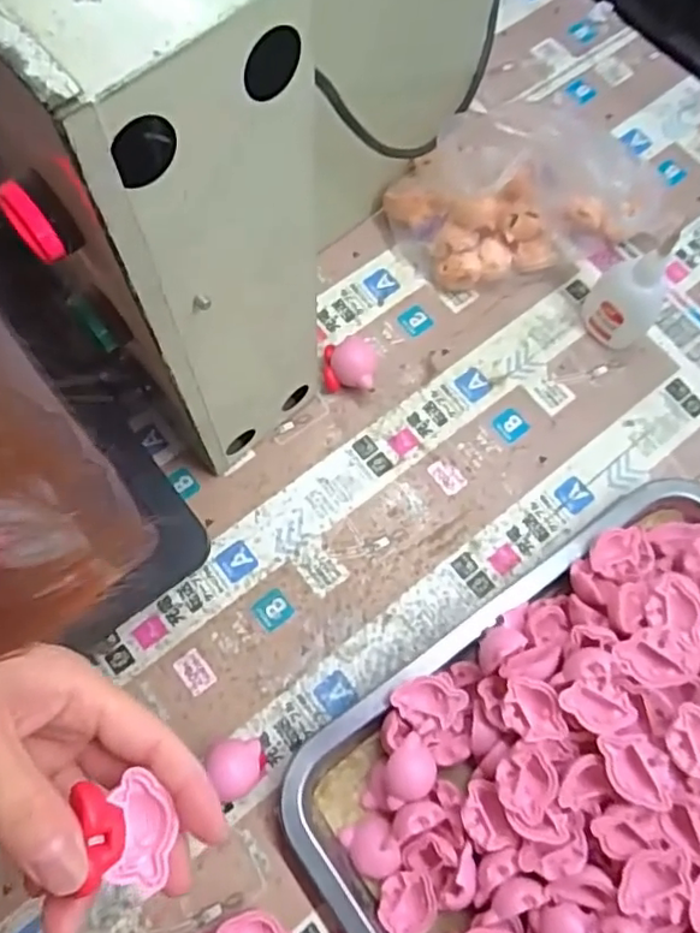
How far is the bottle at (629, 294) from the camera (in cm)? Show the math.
Edges: (666, 257), (600, 344)
Real size ~ 6.9 cm
Size in pixels = sqrt((666 - 600)**2 + (344 - 257)**2) = 109 px
Focal length ~ 690 px
Depth = focal length * real size / size in pixels = 690 * 6.9 / 109 = 43.7 cm
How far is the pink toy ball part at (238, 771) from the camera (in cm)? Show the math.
Edges: (233, 738), (233, 803)
Real size ~ 3.4 cm
Size in pixels = 803 - 738 = 65 px
Depth = focal length * real size / size in pixels = 690 * 3.4 / 65 = 36.1 cm
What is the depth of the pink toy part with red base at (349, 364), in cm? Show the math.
Edges: (351, 336), (351, 390)
Real size ~ 3.4 cm
Size in pixels = 390 - 336 = 54 px
Depth = focal length * real size / size in pixels = 690 * 3.4 / 54 = 43.4 cm
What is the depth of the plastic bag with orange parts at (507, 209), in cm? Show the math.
Edges: (391, 231), (644, 161)
Real size ~ 17.2 cm
Size in pixels = sqrt((644 - 391)**2 + (231 - 161)**2) = 263 px
Depth = focal length * real size / size in pixels = 690 * 17.2 / 263 = 45.1 cm
